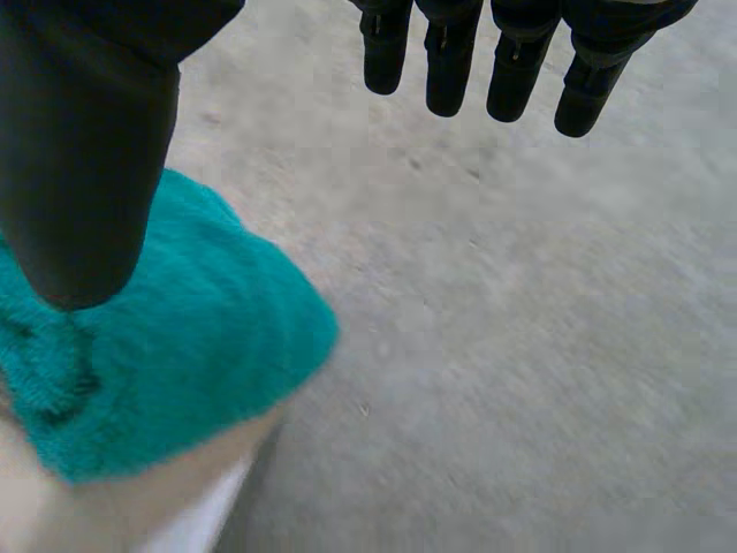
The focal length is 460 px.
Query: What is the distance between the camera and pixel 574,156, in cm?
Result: About 53.5 cm from the camera.
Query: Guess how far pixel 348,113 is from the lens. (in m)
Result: That's 0.538 m.
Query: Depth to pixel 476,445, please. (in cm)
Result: Roughly 63.3 cm.
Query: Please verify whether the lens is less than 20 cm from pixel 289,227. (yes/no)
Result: No.
